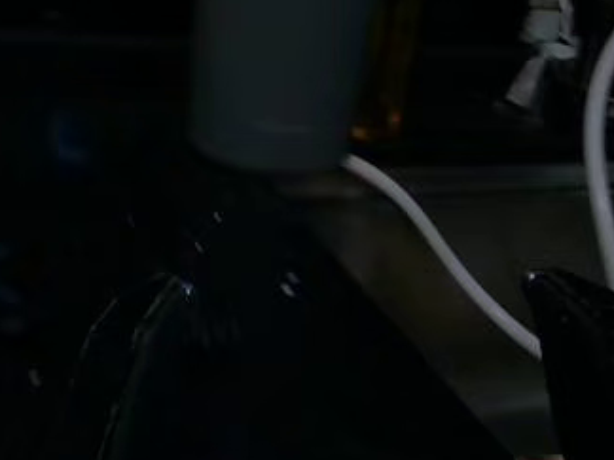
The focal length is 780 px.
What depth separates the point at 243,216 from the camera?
43.9 cm

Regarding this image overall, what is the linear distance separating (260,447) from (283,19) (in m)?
0.270

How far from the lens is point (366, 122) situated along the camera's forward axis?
0.593m

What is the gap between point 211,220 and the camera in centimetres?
42.8

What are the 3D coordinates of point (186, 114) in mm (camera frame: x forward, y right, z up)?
(571, -89, 86)

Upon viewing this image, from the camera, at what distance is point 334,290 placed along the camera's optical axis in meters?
0.380

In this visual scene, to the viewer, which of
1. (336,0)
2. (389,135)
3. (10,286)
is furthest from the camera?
(389,135)

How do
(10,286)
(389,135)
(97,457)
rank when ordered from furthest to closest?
(389,135) → (10,286) → (97,457)

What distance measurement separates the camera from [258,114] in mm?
485

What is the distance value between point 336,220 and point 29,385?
11.93 inches

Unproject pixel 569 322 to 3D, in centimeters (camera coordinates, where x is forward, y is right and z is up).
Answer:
(9.8, 3.3, -1.1)

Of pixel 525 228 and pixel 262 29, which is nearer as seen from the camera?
pixel 262 29

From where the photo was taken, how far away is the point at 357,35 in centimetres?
48.1

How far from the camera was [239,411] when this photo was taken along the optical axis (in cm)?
29.0

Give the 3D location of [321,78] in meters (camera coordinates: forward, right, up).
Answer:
(0.482, 0.009, 0.095)

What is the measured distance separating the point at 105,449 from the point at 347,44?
43.0 centimetres

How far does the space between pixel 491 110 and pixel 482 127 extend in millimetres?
38

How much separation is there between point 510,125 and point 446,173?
11.3 centimetres

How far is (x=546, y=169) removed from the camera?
632 mm

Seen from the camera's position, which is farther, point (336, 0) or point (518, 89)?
point (518, 89)

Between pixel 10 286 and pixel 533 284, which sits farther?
pixel 10 286

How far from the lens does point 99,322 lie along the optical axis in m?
0.096

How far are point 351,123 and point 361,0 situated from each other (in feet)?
0.284
